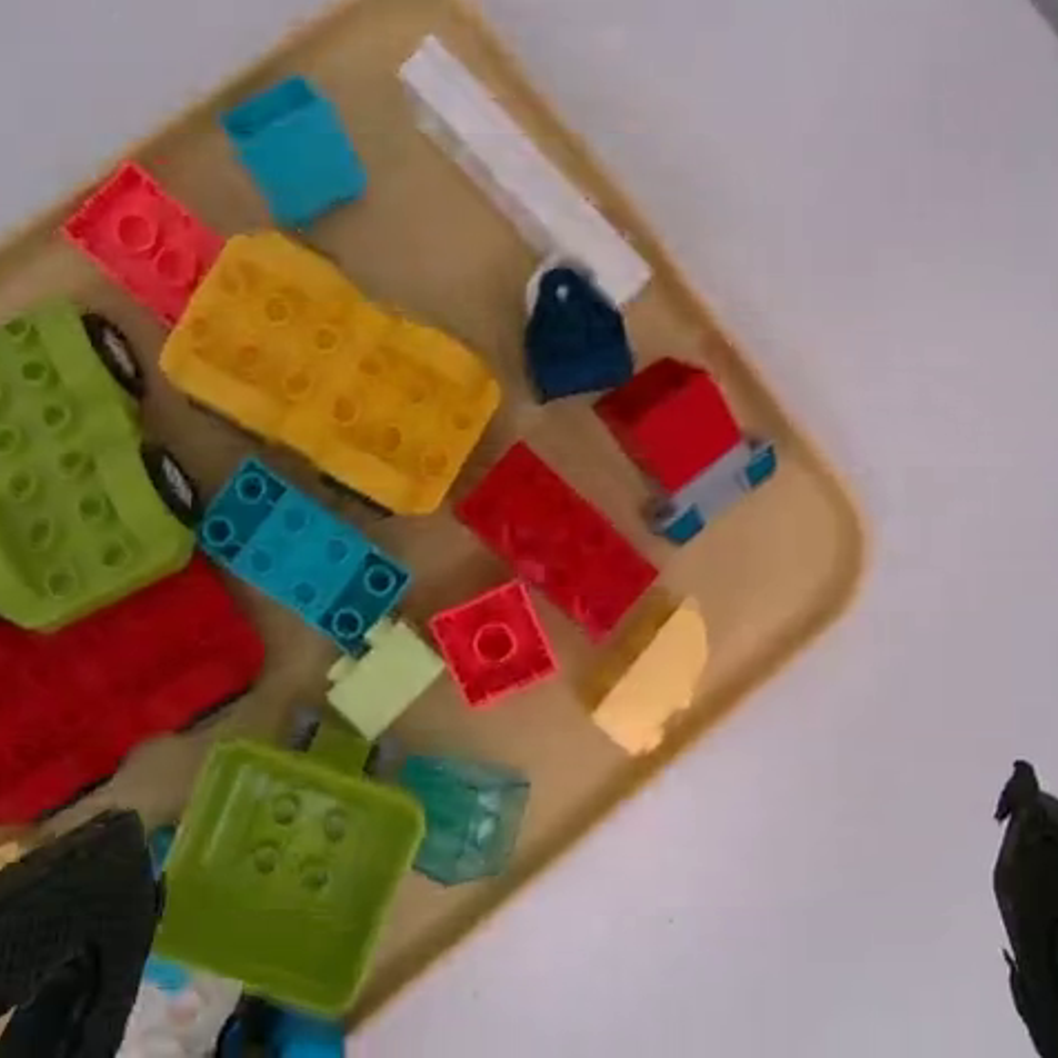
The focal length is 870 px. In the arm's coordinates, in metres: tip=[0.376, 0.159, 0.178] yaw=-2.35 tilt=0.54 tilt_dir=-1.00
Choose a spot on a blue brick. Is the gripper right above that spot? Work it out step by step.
Blue brick: pixel (290, 136)
Going straight down, the gripper lands at: (501, 681)
Error right in the image ≈ -0.067 m
Error up in the image ≈ 0.170 m
Image right, in the arm's axes = (cos(yaw), sin(yaw)) = (cos(-2.35), sin(-2.35)) = (-0.703, -0.711)
Image up, in the arm's axes = (-sin(yaw), cos(yaw)) = (0.711, -0.703)
Move = error right × image right + error up × image up = -0.067 × (-0.703, -0.711) + 0.170 × (0.711, -0.703) = (0.168, -0.072) m
Target = tip + move = (0.376, 0.159) + (0.168, -0.072) = (0.544, 0.087) m
Distance to move = √(0.168² + (-0.072)²) = 0.183 m
Lined up (within 0.02 m)? 0.183 ≥ 0.02, so no
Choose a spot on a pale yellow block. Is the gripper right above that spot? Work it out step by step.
Pale yellow block: pixel (639, 685)
Going straight down, the gripper lands at: (501, 681)
Error right in the image ≈ 0.042 m
Error up in the image ≈ -0.002 m
Image right, in the arm's axes = (cos(yaw), sin(yaw)) = (cos(-2.35), sin(-2.35)) = (-0.703, -0.711)
Image up, in the arm's axes = (-sin(yaw), cos(yaw)) = (0.711, -0.703)
Move = error right × image right + error up × image up = 0.042 × (-0.703, -0.711) + (-0.002) × (0.711, -0.703) = (-0.031, -0.028) m
Target = tip + move = (0.376, 0.159) + (-0.031, -0.028) = (0.345, 0.131) m
Distance to move = √((-0.031)² + (-0.028)²) = 0.042 m
Lined up (within 0.02 m)? 0.042 ≥ 0.02, so no
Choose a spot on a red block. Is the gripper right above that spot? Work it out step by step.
Red block: pixel (536, 523)
Going straight down, the gripper lands at: (501, 681)
Error right in the image ≈ 0.012 m
Error up in the image ≈ 0.049 m
Image right, in the arm's axes = (cos(yaw), sin(yaw)) = (cos(-2.35), sin(-2.35)) = (-0.703, -0.711)
Image up, in the arm's axes = (-sin(yaw), cos(yaw)) = (0.711, -0.703)
Move = error right × image right + error up × image up = 0.012 × (-0.703, -0.711) + 0.049 × (0.711, -0.703) = (0.026, -0.043) m
Target = tip + move = (0.376, 0.159) + (0.026, -0.043) = (0.402, 0.116) m
Distance to move = √(0.026² + (-0.043)²) = 0.050 m
Lined up (within 0.02 m)? 0.050 ≥ 0.02, so no
